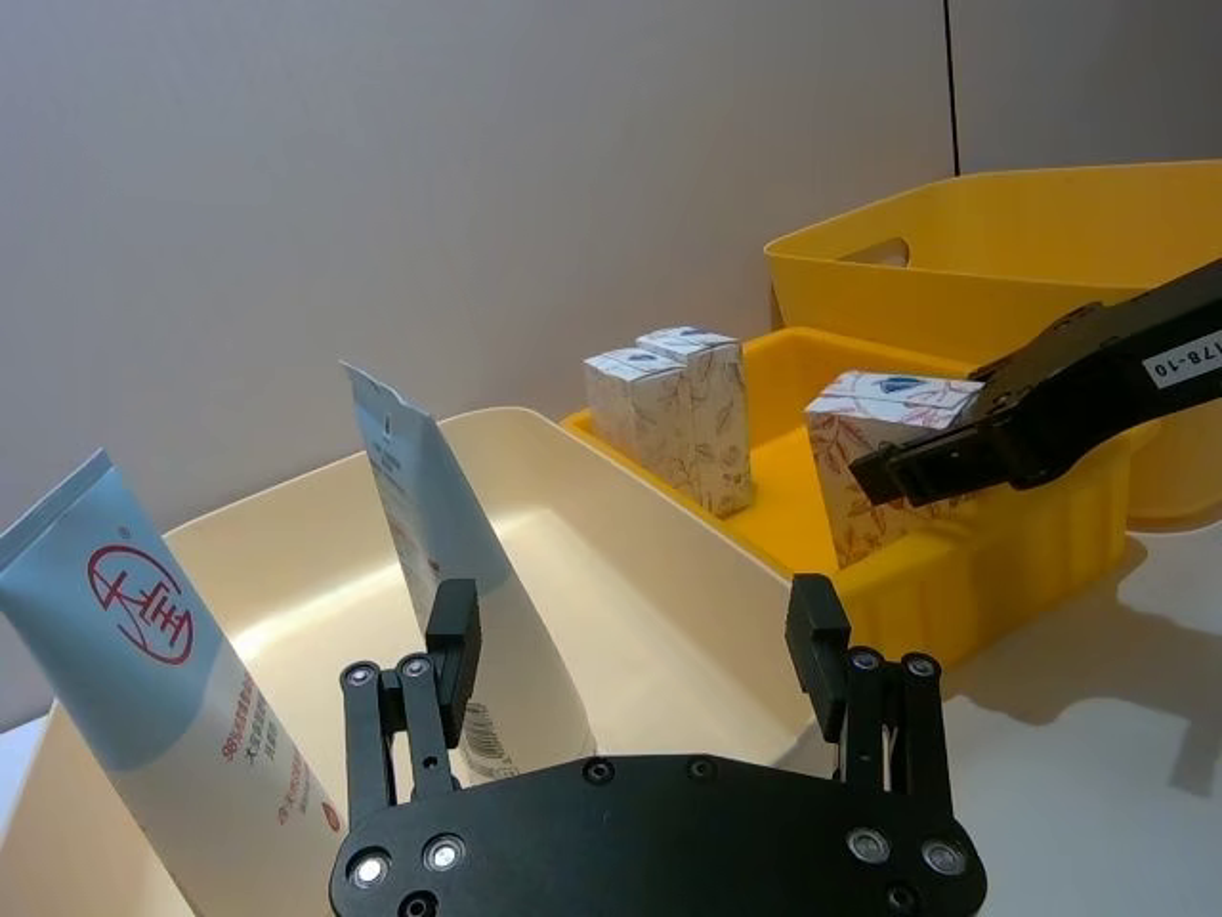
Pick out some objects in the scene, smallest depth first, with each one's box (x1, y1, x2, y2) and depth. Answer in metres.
- blue white tube: [0, 453, 344, 917]; 0.204 m
- blue white tube: [346, 365, 596, 781]; 0.244 m
- yellow plastic bin: [563, 329, 1146, 663]; 0.269 m
- cream plastic bin: [0, 409, 811, 917]; 0.350 m
- yellow plastic bin: [766, 160, 1222, 523]; 0.581 m

